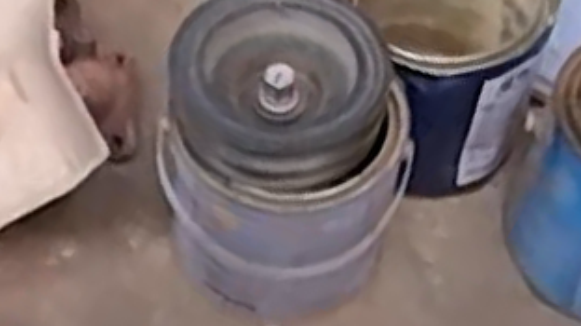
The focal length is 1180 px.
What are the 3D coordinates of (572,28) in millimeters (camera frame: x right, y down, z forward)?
(251, -119, 1050)

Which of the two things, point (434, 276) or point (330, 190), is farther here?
point (434, 276)

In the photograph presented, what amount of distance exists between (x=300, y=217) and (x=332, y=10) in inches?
5.51

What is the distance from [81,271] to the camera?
0.891 m

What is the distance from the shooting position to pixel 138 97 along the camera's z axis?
0.949 m

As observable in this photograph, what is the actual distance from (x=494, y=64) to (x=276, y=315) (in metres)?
0.239

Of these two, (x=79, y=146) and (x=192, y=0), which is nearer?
(x=79, y=146)

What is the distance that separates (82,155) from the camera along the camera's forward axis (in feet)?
2.658

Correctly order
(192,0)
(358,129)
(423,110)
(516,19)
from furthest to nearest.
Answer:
(192,0) > (516,19) > (423,110) > (358,129)

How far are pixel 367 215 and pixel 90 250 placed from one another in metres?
0.236

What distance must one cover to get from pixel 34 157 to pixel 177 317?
0.550 ft

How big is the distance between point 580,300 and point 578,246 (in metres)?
0.057

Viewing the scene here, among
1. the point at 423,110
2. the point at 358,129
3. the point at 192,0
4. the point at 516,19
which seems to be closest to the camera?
the point at 358,129

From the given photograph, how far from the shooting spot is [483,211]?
92.6 centimetres

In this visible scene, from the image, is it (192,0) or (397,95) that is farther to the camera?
(192,0)

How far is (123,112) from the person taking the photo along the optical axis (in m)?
0.934

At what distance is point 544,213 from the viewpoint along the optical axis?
84.4 centimetres

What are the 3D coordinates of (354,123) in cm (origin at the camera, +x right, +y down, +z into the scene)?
(4.0, -2.4, 73.6)

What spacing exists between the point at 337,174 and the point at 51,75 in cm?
24.0

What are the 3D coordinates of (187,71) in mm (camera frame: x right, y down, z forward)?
(-66, -58, 752)

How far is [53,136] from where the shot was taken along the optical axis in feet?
2.657

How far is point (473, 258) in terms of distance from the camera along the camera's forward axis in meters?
0.906

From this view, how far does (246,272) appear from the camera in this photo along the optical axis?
76.0 cm
